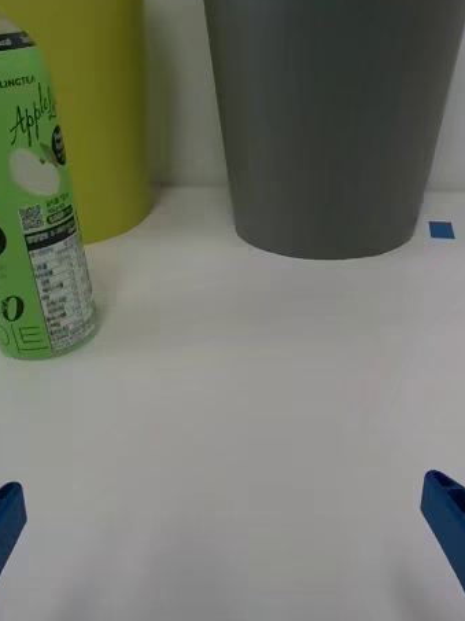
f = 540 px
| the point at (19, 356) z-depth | 31.4cm |
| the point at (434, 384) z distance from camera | 28.5cm |
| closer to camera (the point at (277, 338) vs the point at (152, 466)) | the point at (152, 466) |
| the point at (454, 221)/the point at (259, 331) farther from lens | the point at (454, 221) |
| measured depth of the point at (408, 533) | 20.6cm |
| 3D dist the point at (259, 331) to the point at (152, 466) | 12.2cm |
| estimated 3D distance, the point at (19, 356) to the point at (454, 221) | 37.7cm |
